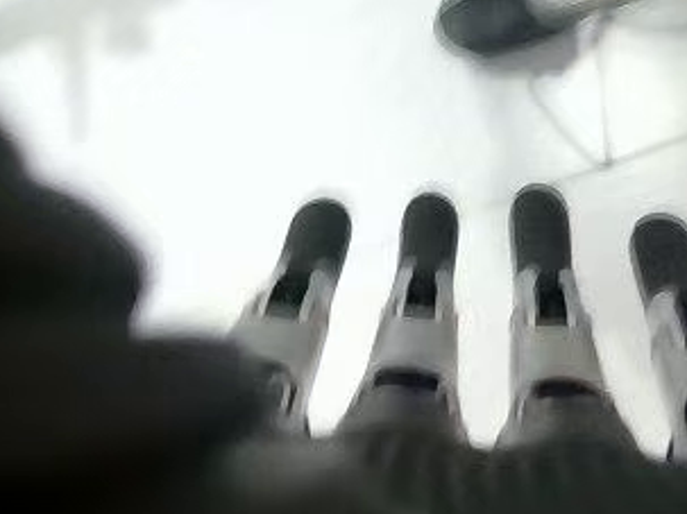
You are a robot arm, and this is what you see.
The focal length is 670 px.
distance from camera to point [479, 123]? No need to be exact. roughly 58 cm
distance from camera to point [386, 130]? No need to be exact. roughly 60 cm
distance from camera to point [431, 146]? No need to be exact. roughly 59 cm
distance from camera to point [404, 161]? No need to be exact. roughly 60 cm
distance from camera to point [134, 107]? No need to be exact. roughly 67 cm
distance from camera to point [608, 247]? No need to be exact. roughly 56 cm
